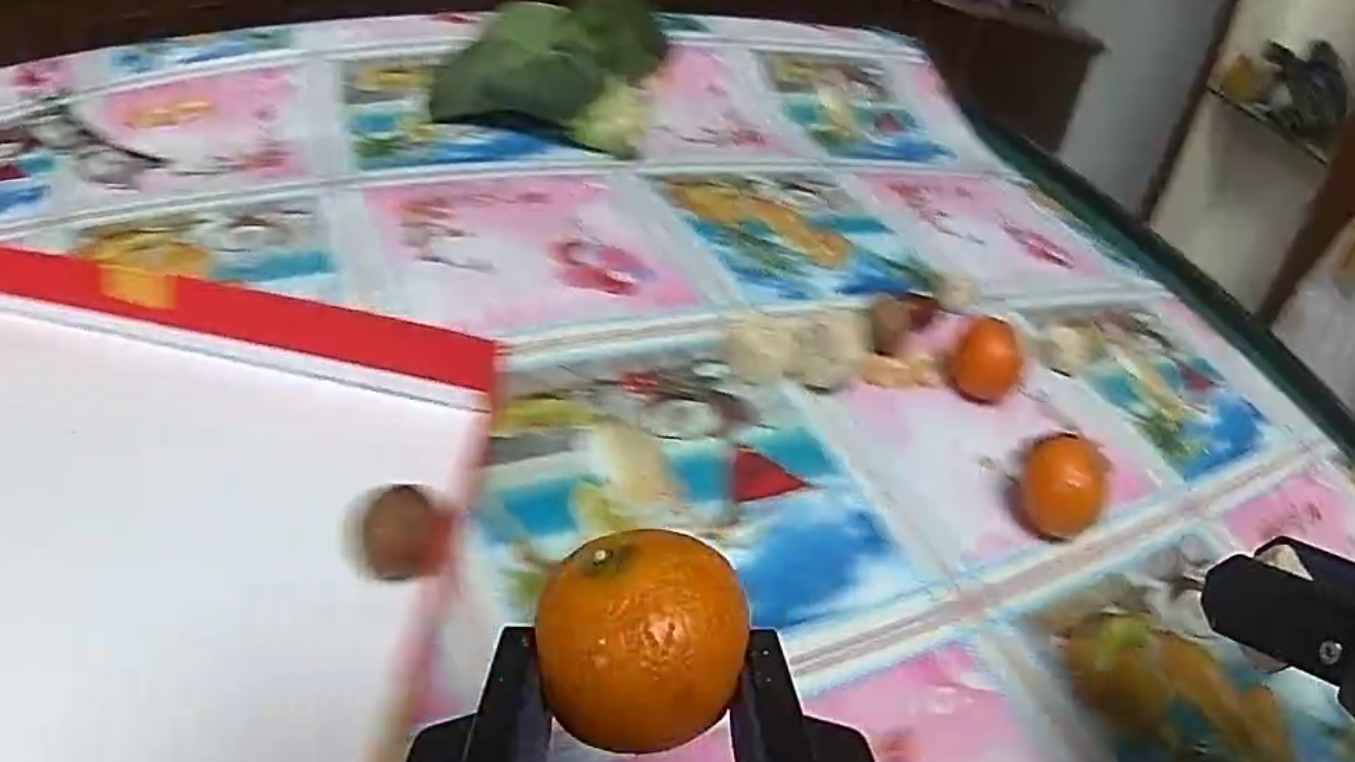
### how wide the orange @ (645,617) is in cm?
2.7 cm.

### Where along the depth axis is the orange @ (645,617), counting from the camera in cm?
10.4 cm.

